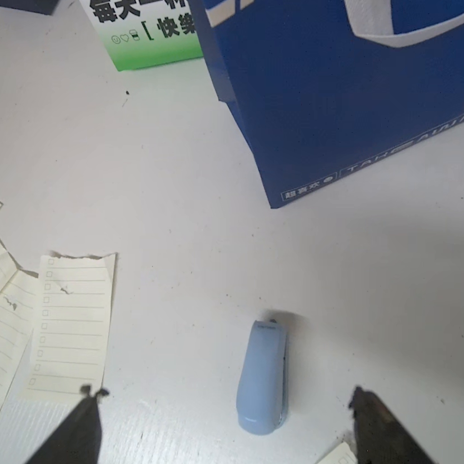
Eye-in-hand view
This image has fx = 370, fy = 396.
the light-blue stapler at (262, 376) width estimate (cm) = 2.9
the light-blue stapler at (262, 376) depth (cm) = 22.7
